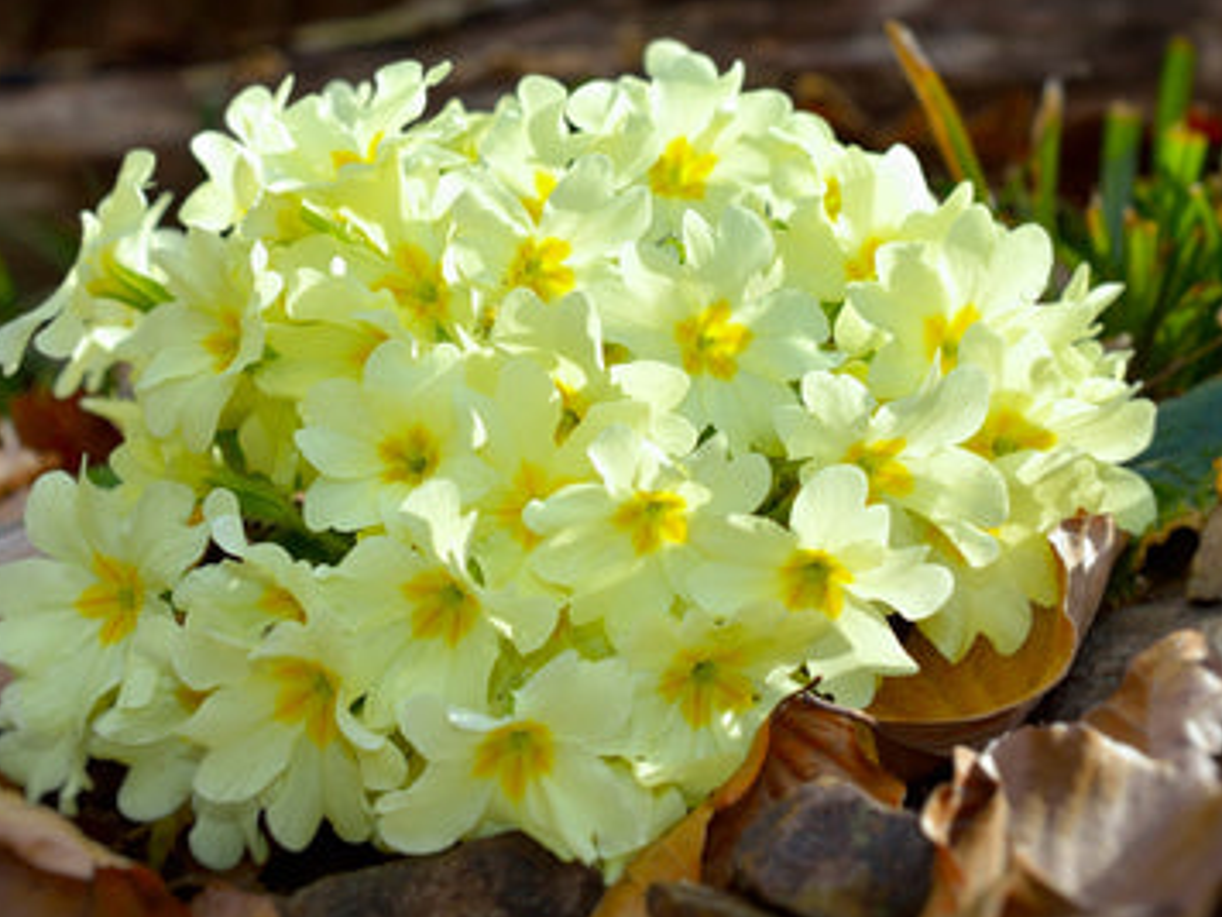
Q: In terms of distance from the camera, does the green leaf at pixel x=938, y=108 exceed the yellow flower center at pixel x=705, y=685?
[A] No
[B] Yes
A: B
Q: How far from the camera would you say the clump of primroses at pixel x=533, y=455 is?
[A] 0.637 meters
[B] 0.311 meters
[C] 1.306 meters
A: B
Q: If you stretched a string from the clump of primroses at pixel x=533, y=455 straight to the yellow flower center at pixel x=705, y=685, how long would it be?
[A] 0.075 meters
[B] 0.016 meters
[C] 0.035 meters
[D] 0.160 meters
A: C
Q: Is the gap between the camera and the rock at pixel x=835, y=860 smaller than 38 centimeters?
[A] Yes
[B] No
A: A
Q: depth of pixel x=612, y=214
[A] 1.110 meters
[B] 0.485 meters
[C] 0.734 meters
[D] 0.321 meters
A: D
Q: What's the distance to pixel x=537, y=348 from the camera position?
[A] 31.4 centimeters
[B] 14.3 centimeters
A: A
